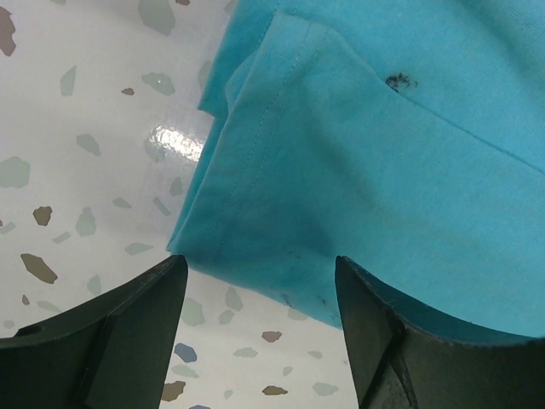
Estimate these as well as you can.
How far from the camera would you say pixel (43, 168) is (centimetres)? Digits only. 15.3
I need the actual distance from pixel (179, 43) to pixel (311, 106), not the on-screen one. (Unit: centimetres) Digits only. 5.8
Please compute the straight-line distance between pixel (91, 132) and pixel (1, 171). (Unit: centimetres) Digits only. 5.2
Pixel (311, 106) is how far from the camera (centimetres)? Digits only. 12.6
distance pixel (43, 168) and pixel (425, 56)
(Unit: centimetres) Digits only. 17.1
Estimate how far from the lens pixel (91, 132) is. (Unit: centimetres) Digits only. 14.5
